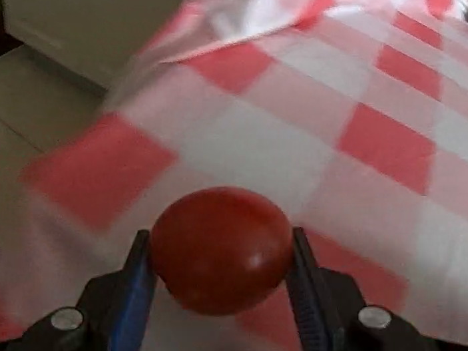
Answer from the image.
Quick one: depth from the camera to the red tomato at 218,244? ~4.0 in
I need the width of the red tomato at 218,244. ~1.5 in
